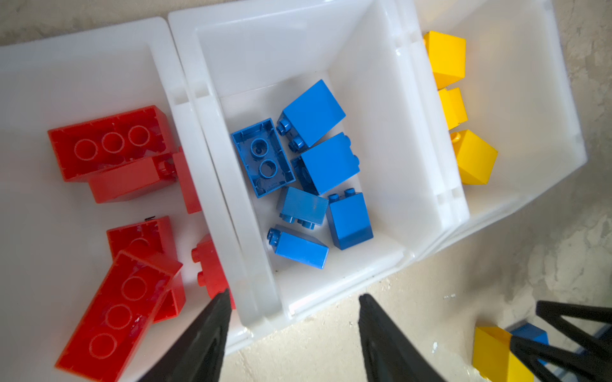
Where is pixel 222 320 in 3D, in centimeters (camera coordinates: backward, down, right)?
(-8.5, 5.1, -2.9)

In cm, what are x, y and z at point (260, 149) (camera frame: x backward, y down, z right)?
(-16.9, -2.6, -2.7)

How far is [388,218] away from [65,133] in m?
0.231

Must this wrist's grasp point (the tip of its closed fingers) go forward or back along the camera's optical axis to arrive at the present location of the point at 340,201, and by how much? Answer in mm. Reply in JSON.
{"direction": "forward", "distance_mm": 85}

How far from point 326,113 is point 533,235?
282mm

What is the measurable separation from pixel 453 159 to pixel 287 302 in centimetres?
13.3

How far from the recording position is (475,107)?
20.6cm

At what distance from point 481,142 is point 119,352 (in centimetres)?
29.9

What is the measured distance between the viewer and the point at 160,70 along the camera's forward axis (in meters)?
0.098

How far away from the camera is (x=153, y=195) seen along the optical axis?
0.546 ft

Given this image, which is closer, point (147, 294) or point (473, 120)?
point (147, 294)

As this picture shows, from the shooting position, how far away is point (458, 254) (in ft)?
0.733

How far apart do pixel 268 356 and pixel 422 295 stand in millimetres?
157

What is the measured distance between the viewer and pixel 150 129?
0.492ft

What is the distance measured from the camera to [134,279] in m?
0.123

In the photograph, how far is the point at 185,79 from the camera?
0.100 m

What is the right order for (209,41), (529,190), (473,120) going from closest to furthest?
1. (209,41)
2. (529,190)
3. (473,120)

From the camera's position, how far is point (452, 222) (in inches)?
5.05

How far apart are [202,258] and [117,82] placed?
0.105 meters

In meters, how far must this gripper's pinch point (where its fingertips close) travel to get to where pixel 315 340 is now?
0.128

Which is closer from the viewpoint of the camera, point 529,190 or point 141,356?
point 141,356

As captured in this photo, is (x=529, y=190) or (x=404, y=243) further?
(x=529, y=190)

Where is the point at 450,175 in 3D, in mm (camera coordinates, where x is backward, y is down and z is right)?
(-128, -5, 93)

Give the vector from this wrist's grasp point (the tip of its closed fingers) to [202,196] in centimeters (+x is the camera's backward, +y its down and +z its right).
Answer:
(-0.7, -4.6, -4.3)

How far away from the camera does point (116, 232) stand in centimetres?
14.0

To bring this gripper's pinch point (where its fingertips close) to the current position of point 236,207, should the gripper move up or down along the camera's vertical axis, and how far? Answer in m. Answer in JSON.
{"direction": "up", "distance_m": 0.041}

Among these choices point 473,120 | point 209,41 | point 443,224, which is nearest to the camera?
point 209,41
